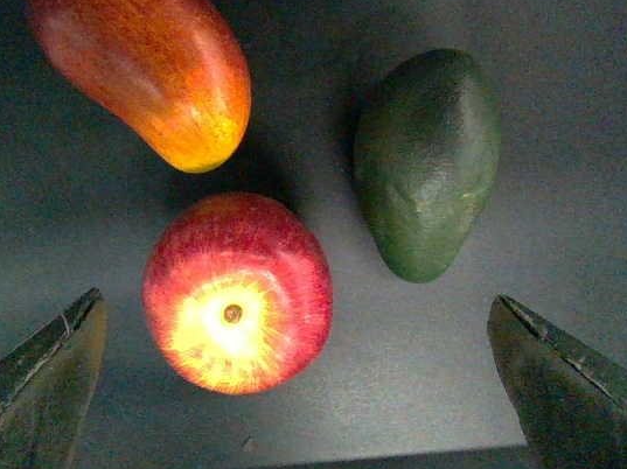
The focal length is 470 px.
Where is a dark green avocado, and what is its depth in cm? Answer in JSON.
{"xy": [427, 165], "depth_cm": 17.1}
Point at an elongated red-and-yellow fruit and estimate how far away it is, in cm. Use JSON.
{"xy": [143, 36], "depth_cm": 17.1}
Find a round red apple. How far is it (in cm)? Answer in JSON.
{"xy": [237, 293], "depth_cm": 16.4}
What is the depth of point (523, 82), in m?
0.22
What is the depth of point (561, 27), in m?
0.22
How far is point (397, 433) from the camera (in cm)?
24.4
